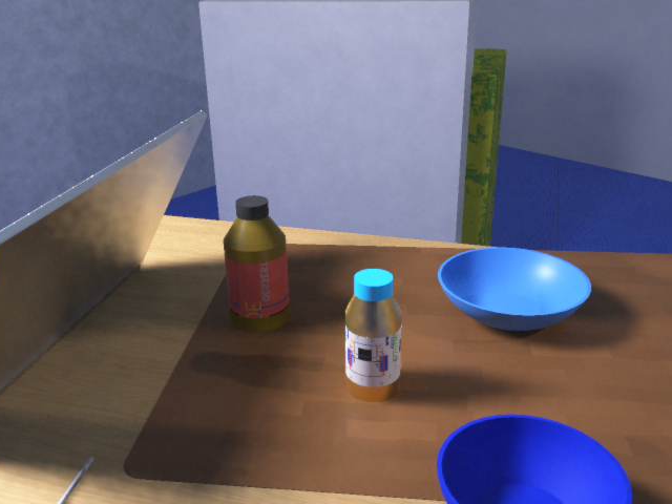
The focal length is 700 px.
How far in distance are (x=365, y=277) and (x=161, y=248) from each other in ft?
1.269

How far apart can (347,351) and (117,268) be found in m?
0.281

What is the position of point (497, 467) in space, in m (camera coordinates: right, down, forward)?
(0.110, 0.147, 0.482)

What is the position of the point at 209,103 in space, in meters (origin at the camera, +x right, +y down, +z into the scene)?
(-0.381, -0.447, 2.101)

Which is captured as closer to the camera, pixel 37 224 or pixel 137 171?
pixel 37 224

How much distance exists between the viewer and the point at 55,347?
2.136 feet

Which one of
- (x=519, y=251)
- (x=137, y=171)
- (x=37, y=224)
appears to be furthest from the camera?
(x=519, y=251)

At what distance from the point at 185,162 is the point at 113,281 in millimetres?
146

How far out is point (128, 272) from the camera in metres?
0.766

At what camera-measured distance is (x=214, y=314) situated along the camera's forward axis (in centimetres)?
70.0

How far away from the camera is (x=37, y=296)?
536mm

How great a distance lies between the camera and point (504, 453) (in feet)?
1.593

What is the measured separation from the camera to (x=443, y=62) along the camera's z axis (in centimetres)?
186.7

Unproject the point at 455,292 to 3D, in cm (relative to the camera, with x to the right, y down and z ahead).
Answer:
(11.8, 4.0, 70.1)

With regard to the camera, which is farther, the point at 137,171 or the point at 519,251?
the point at 519,251

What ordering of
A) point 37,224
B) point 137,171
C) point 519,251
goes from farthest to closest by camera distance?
point 519,251 > point 137,171 > point 37,224

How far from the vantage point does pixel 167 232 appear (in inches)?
35.17

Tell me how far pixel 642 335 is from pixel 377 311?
27.7 centimetres

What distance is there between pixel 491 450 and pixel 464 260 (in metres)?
0.278

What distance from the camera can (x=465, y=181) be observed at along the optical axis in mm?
2180

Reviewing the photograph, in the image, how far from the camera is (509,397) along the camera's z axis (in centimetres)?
57.2

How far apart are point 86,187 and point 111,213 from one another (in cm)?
8.7
